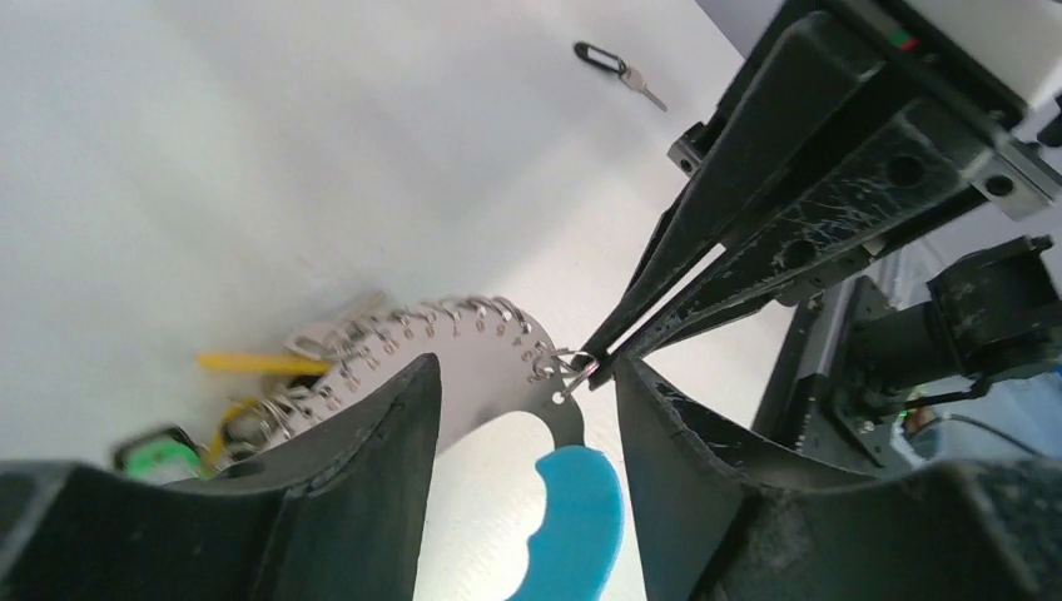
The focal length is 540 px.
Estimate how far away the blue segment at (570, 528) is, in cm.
18.2
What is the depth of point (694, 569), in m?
0.079
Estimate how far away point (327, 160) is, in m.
0.278
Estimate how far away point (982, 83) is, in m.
0.120
